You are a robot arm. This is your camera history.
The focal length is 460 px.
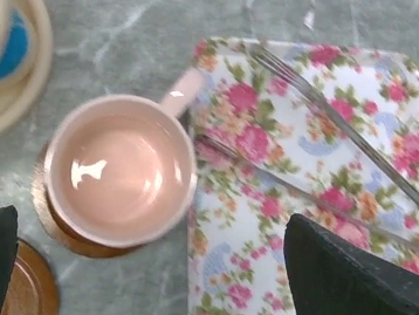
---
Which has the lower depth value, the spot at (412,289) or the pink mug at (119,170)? spot at (412,289)
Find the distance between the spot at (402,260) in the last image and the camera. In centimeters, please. 41.9
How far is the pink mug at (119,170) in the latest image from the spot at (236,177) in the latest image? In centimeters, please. 9.6
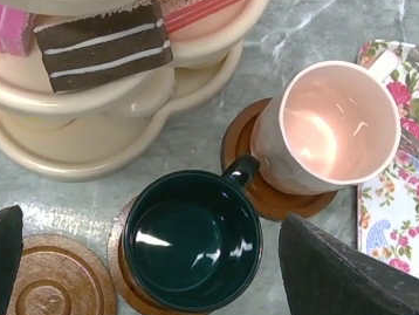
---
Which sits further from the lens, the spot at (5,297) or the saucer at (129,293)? saucer at (129,293)
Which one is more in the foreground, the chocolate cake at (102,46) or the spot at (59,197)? chocolate cake at (102,46)
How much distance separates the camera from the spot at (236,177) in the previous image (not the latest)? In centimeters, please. 38.2
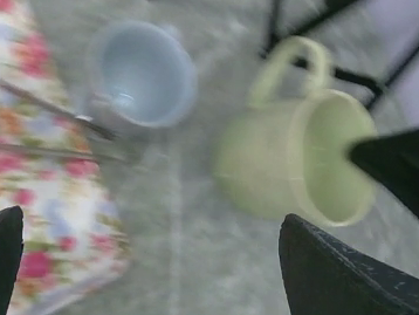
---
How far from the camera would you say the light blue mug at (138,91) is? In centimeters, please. 43.2
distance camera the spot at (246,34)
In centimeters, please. 55.1
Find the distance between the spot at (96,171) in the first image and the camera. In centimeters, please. 34.9
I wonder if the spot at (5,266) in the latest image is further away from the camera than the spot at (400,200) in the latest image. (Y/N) N
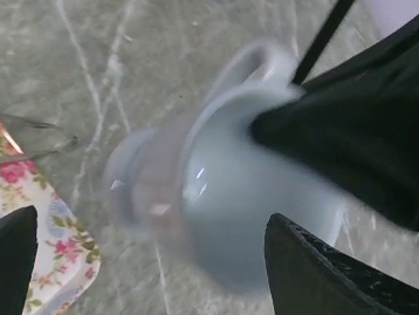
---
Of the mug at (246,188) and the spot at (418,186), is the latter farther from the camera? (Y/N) N
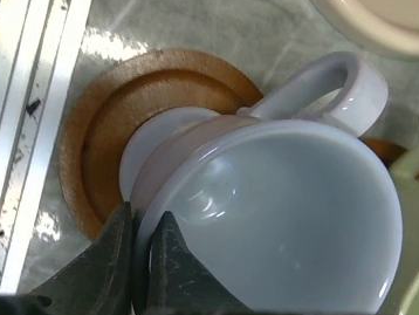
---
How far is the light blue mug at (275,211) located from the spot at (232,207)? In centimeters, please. 1.8
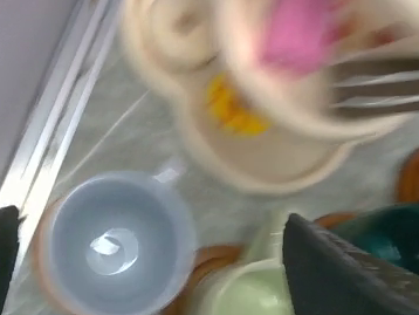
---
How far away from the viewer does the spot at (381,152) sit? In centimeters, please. 43.9
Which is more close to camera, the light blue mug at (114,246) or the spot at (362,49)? spot at (362,49)
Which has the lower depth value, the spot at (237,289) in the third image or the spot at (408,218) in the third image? spot at (237,289) in the third image
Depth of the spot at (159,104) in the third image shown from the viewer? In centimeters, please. 40.4
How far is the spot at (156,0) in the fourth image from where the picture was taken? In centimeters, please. 43.0
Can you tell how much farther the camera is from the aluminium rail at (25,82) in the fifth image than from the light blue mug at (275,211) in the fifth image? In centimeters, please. 3.5
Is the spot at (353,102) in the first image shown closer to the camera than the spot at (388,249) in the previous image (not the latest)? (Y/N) N
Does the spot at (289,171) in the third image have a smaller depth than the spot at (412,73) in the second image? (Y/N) Y
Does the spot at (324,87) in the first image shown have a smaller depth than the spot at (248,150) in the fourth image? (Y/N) N
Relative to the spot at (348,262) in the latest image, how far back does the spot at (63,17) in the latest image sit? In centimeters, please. 30.1
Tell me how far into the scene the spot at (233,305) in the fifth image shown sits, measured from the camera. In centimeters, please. 7.7
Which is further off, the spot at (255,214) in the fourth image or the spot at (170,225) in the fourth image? spot at (255,214) in the fourth image
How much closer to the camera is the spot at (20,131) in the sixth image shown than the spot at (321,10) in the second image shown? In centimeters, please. 9.1
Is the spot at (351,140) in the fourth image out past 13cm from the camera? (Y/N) Y
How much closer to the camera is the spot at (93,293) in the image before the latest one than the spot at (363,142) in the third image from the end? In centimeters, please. 9.1
